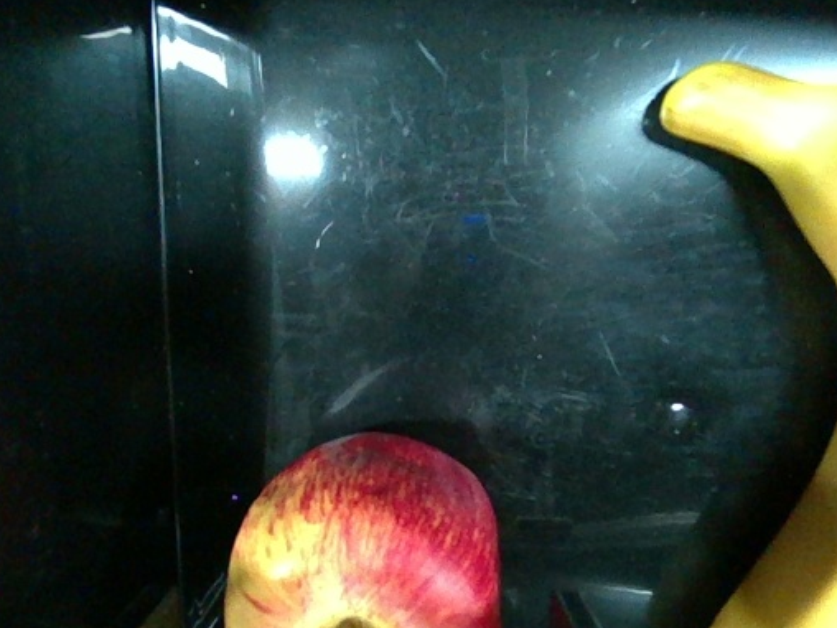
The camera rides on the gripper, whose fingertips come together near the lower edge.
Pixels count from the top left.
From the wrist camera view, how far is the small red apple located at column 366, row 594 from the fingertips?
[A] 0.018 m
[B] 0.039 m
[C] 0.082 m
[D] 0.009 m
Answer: B
